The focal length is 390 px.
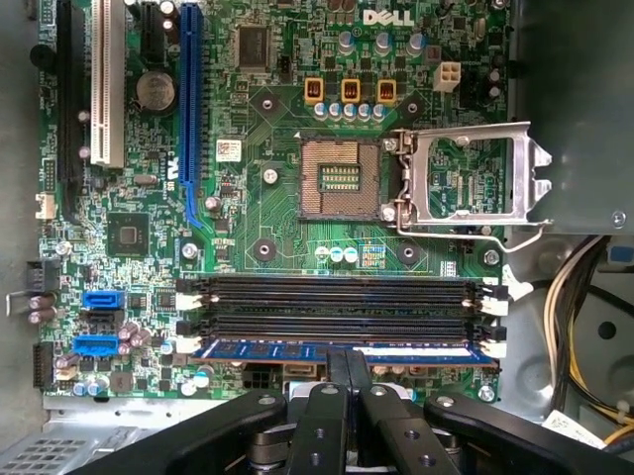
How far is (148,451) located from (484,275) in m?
0.176

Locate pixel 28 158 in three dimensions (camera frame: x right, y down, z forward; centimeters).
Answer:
(-14.9, -4.3, 19.9)

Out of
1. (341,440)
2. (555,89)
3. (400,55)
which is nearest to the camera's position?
(341,440)

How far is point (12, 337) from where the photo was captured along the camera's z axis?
0.193 meters

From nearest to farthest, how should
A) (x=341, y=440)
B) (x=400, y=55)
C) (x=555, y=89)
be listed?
(x=341, y=440) < (x=555, y=89) < (x=400, y=55)

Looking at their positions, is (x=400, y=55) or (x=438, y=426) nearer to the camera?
(x=438, y=426)

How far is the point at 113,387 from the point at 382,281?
15.2 cm

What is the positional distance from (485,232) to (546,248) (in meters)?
0.049

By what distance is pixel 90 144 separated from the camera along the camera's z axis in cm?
19.6

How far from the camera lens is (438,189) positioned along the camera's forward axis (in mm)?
204

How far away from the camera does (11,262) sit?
0.191m

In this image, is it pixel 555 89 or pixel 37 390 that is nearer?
pixel 555 89

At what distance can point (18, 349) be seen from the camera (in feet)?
0.646

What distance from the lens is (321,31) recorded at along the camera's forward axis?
0.201m

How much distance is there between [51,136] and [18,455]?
160 millimetres

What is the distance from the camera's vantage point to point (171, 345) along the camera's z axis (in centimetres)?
20.6

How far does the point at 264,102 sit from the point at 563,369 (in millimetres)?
210

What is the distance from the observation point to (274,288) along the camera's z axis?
0.201 metres

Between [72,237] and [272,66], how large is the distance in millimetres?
138

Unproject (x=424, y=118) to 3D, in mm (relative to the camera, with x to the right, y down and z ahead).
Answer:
(55, -64, 202)

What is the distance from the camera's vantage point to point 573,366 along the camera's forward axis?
207mm

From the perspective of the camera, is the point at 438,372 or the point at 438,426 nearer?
the point at 438,426

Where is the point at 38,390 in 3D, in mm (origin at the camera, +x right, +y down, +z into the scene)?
(-152, 81, 211)
